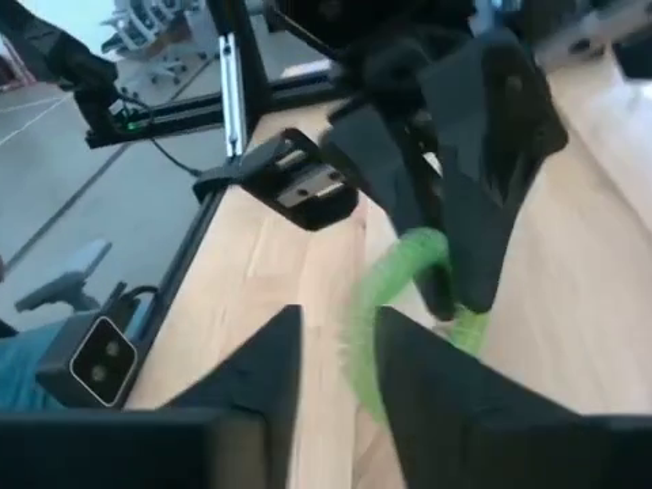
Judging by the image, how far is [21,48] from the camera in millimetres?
548

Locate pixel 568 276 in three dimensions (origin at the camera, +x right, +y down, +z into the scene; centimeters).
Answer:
(14.9, 2.0, 27.8)

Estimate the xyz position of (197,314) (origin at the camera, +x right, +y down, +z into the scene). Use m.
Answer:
(-0.096, 0.052, 0.323)

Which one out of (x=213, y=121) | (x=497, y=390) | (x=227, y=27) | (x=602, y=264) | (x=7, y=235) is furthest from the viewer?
(x=7, y=235)

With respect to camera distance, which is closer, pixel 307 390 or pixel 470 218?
pixel 470 218

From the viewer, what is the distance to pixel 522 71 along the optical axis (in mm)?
141

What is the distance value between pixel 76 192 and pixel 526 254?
8.555 feet

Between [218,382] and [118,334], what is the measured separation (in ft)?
0.807

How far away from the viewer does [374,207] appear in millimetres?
378

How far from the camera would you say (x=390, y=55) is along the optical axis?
0.168 meters

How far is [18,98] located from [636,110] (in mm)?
5088

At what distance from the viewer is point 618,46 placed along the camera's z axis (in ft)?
0.533

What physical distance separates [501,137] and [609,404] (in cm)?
14.7

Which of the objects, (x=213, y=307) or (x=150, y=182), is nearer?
(x=213, y=307)

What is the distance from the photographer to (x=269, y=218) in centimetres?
40.1

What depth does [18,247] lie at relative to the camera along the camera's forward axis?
6.687 ft

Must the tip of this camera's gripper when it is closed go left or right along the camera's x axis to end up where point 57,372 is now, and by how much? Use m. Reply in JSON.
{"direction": "left", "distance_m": 0.153}

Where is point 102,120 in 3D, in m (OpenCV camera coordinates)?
(-0.334, -0.186, 0.638)

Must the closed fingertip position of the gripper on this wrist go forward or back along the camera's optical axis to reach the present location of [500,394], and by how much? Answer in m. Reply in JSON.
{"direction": "back", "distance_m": 0.045}

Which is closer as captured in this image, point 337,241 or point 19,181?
point 337,241

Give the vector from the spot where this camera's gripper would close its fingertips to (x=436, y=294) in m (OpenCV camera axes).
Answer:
(0.029, -0.004, 0.026)

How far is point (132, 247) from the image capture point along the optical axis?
1805mm

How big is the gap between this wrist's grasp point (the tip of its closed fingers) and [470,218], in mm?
54

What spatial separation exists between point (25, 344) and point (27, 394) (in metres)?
0.083

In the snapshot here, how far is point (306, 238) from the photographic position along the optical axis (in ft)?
1.197

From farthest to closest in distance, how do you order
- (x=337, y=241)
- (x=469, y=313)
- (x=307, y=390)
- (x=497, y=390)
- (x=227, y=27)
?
(x=227, y=27), (x=337, y=241), (x=307, y=390), (x=469, y=313), (x=497, y=390)

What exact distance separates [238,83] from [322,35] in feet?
1.309
